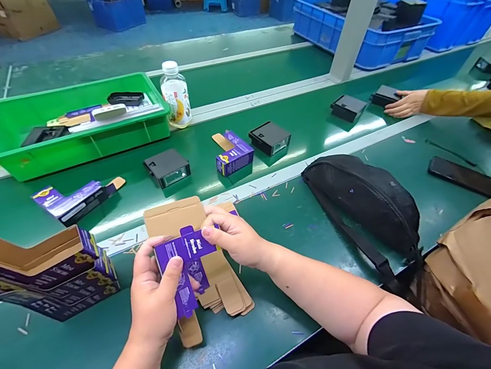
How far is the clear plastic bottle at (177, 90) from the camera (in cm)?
68.9
